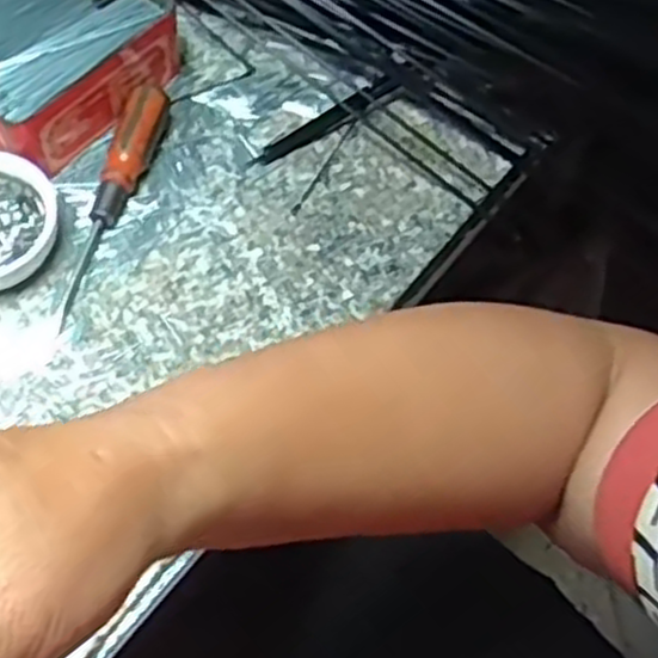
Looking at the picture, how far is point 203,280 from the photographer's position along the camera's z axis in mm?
461

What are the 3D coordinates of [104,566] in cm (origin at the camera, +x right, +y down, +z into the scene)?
(-4.9, 5.2, 19.9)

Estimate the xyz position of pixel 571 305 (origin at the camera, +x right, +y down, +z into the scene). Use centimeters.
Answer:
(24.3, -2.4, 94.1)

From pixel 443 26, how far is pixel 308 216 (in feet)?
0.426

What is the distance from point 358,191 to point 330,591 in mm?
217

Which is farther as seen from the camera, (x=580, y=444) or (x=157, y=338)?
(x=157, y=338)

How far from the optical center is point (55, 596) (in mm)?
188

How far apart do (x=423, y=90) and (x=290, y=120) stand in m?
0.076

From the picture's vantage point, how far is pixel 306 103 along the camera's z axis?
1.715ft

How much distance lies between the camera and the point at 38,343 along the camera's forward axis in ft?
1.426

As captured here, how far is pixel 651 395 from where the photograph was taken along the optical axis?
0.325 metres

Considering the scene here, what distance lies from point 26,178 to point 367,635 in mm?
298

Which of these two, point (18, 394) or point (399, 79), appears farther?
point (399, 79)

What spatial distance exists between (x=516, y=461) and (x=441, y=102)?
277 mm

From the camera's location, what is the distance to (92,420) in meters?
0.221

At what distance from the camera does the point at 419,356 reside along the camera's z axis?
0.308 m

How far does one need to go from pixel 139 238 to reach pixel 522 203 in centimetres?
49.6

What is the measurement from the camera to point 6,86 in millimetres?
468

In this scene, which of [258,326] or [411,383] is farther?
[258,326]

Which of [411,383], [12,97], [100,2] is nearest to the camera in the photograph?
[411,383]

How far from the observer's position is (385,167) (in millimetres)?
509

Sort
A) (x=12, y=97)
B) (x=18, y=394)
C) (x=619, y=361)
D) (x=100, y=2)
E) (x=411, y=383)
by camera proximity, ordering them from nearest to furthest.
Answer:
(x=411, y=383), (x=619, y=361), (x=18, y=394), (x=12, y=97), (x=100, y=2)

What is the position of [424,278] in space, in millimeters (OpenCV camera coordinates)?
(50, -26, 489)
